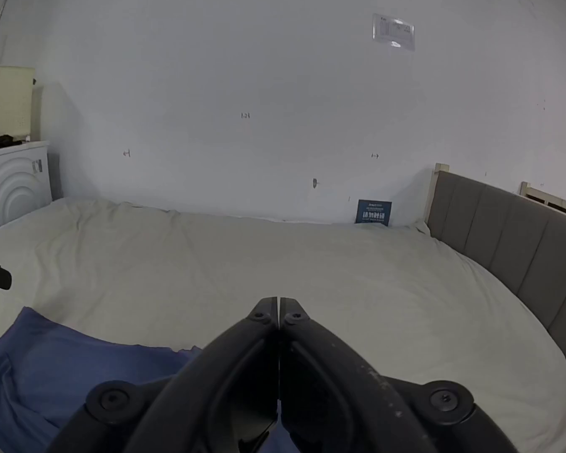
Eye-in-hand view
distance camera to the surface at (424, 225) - 39.8 in
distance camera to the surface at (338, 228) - 40.3 in
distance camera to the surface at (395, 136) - 38.7 in
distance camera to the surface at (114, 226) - 31.4 in
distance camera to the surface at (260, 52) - 33.8 in
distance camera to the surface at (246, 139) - 39.6 in
